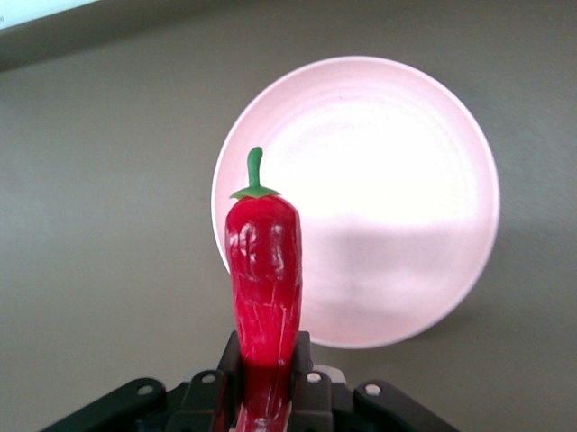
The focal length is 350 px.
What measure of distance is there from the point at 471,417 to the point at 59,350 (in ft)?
1.301

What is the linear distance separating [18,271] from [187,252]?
231 millimetres

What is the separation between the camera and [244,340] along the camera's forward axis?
0.423 feet

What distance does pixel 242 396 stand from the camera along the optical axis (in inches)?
5.17

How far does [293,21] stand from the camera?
0.273 m

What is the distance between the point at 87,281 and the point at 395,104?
336mm

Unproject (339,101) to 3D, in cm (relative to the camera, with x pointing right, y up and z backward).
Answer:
(3.5, 8.6, -25.2)

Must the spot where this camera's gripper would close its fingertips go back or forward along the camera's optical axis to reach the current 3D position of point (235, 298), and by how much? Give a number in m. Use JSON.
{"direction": "back", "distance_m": 0.036}

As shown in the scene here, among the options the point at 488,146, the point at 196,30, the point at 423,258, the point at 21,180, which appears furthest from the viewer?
the point at 21,180

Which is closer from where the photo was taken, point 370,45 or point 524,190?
point 524,190

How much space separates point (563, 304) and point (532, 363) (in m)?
0.042

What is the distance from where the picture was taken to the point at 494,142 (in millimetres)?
227

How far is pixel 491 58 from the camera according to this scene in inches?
8.94

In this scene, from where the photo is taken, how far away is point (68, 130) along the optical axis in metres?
0.361

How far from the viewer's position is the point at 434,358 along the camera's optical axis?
24.2 centimetres

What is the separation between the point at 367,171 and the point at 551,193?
4.53 inches

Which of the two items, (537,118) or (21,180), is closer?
(537,118)

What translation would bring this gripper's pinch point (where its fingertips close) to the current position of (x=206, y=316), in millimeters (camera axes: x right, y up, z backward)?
(-65, -23, -144)

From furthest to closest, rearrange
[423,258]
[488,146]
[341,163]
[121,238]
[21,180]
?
[21,180], [121,238], [341,163], [423,258], [488,146]

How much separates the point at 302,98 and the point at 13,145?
34.7 centimetres

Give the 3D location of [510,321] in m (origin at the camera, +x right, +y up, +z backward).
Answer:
(0.143, -0.067, -0.226)

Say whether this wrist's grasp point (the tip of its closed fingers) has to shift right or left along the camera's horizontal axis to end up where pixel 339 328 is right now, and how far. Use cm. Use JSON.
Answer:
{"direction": "right", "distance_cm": 4.5}

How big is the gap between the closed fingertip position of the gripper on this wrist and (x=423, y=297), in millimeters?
117

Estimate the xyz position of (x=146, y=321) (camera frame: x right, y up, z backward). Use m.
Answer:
(-0.138, -0.097, -0.331)

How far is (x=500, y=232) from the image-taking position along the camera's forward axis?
0.744 feet

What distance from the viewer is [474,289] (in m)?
0.232

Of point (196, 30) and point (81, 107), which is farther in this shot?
point (81, 107)
